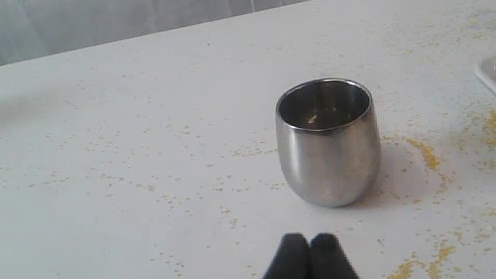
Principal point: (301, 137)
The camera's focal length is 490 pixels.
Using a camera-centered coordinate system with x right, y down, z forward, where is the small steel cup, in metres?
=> 0.030, 0.001, 0.312
